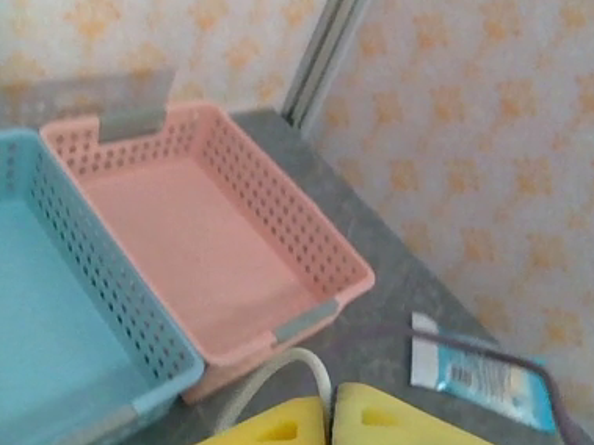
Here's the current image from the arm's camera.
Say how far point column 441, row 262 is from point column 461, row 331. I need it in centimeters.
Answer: ~14.0 cm
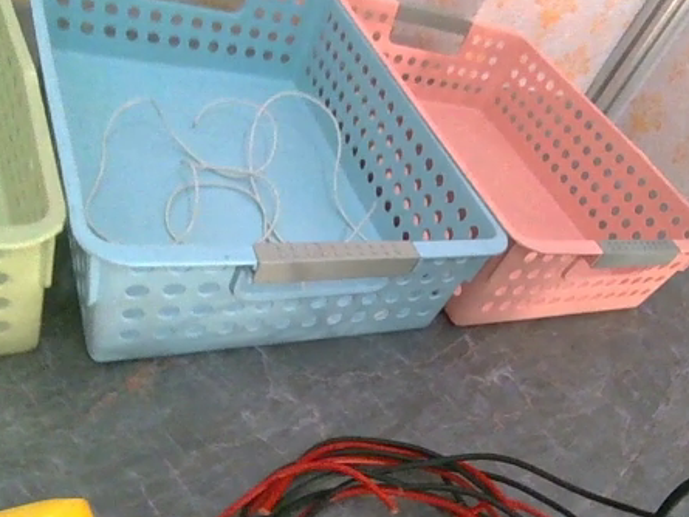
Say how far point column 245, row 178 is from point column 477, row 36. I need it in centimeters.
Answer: ~28.6 cm
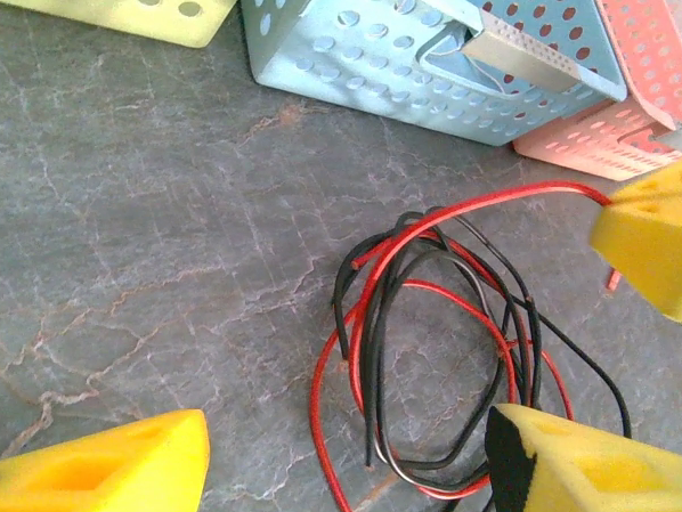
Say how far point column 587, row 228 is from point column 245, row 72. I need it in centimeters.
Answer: ~30.4 cm
